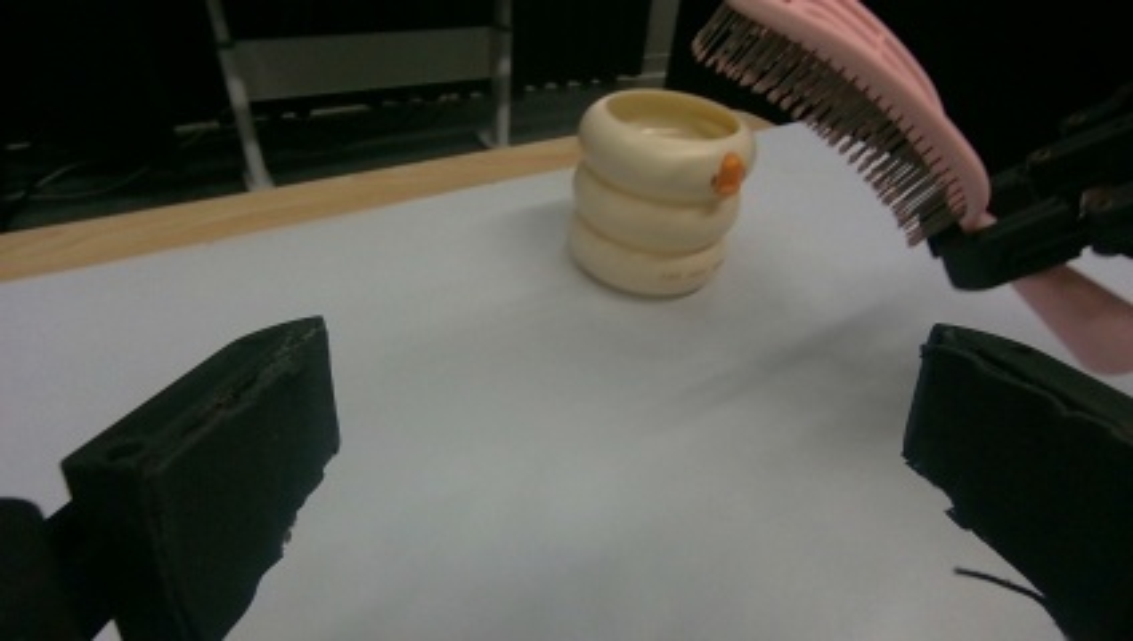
**Question:** Estimate the cup's real width, not how big it looks in the image. (Unit: centimeters) Digits only.
**Answer:** 9.6

**Question:** Checking: how far is the cup located at (656,190) from the brush located at (856,108)? (Unit: centimeters) Digits only.
**Answer:** 12.3

